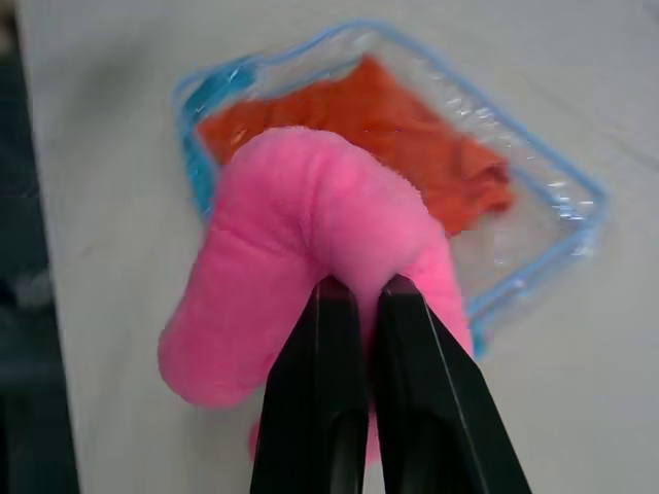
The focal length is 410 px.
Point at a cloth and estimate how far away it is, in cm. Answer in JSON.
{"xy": [310, 210], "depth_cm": 8.9}
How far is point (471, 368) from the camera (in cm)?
6.5
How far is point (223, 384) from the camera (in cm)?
11.6
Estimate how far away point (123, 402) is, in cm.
21.9
